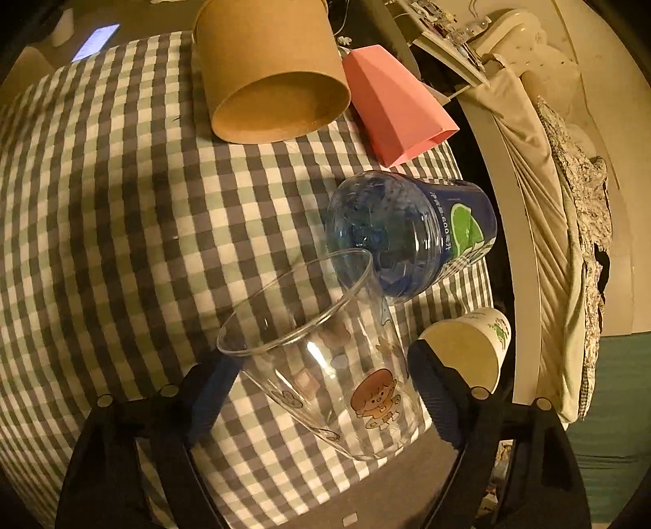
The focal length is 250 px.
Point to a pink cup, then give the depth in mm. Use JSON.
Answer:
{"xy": [397, 114], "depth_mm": 142}

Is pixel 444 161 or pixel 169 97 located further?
pixel 444 161

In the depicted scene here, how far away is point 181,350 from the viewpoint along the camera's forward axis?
0.351 feet

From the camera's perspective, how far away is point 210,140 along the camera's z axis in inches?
4.78

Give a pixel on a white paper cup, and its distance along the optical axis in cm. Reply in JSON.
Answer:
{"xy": [468, 350], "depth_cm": 14.0}

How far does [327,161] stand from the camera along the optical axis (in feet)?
0.519

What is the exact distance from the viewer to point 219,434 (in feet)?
0.356

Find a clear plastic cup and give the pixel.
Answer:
(326, 350)

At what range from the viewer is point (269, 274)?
134 mm

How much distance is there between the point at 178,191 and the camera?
0.112 meters

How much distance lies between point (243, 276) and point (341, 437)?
0.092 m

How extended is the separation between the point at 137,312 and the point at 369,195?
0.131m

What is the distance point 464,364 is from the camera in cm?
14.2

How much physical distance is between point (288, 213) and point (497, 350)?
0.157 metres

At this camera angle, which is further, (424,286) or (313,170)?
(313,170)

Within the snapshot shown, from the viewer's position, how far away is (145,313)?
0.100 m

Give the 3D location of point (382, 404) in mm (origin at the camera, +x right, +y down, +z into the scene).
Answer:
(23, 53, 90)

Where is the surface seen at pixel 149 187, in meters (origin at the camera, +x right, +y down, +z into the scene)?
(-0.094, -0.046, 0.104)

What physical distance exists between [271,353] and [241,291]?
5.9cm

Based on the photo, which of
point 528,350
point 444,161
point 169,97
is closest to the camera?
point 169,97

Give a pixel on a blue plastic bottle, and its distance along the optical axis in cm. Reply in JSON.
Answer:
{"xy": [407, 232], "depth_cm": 11.1}

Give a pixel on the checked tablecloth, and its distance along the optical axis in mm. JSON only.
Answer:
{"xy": [122, 212], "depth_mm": 96}
